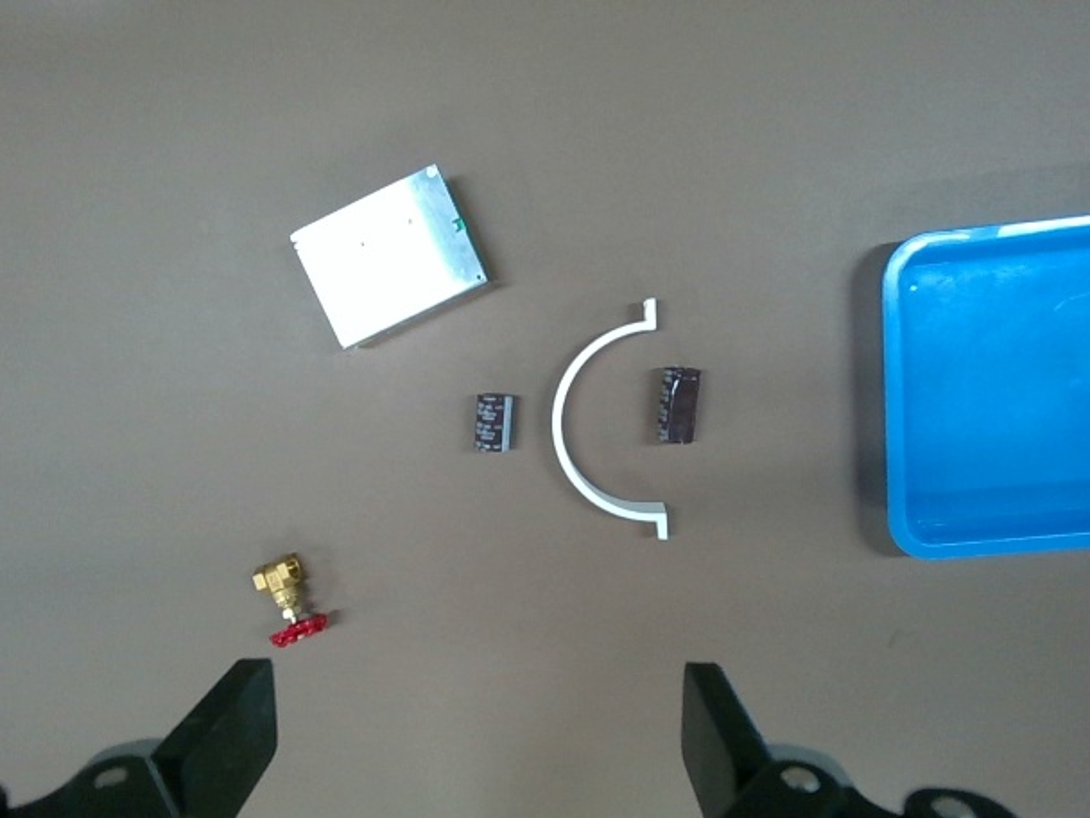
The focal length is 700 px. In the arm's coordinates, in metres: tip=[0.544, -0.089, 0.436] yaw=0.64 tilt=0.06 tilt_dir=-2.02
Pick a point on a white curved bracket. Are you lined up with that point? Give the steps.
White curved bracket: pixel (649, 512)
Spot straight below the gripper: (537, 450)
Offset right in the image ≈ 0.094 m
Offset up in the image ≈ -0.051 m
Image right, in the arm's axes = (cos(yaw), sin(yaw)) = (cos(0.64), sin(0.64)) = (0.802, 0.597)
Image up, in the arm's axes = (-sin(yaw), cos(yaw)) = (-0.597, 0.802)
Move = offset right × image right + offset up × image up = 0.094 × (0.802, 0.597) + (-0.051) × (-0.597, 0.802) = (0.106, 0.015) m
Goal = tip + move = (0.544, -0.089) + (0.106, 0.015) = (0.650, -0.074) m
Distance to move = √(0.106² + 0.015²) = 0.107 m
Lined up (within 0.02 m)? 0.107 ≥ 0.02, so no
